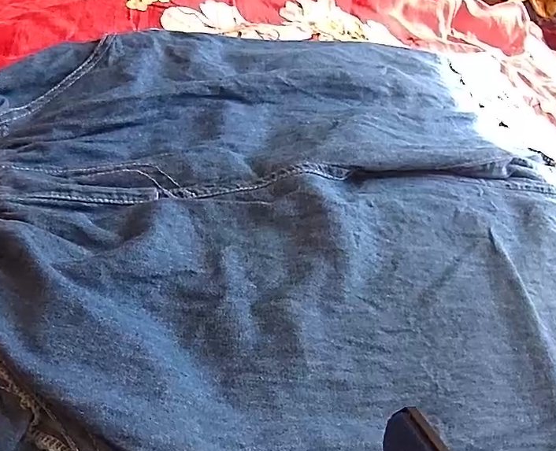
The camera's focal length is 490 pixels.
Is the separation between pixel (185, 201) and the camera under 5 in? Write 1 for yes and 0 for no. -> 0
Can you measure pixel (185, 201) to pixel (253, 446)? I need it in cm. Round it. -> 12 cm.
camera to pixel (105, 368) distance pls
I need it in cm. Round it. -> 16 cm.
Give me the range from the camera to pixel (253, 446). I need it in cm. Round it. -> 16 cm.
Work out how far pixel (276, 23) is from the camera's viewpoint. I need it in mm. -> 459 mm.
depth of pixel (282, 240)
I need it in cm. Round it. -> 23 cm.
